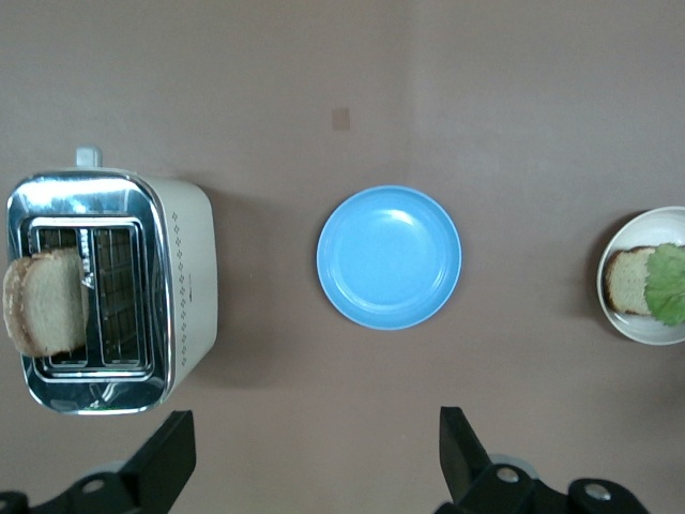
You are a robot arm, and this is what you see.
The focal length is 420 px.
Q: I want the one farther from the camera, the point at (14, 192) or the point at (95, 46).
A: point at (95, 46)
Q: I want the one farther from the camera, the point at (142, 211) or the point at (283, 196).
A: point at (283, 196)
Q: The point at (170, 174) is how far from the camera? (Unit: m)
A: 0.569
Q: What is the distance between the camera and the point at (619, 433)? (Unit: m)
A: 0.637
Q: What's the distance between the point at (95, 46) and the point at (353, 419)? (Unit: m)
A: 0.631
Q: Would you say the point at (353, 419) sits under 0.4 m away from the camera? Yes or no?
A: No
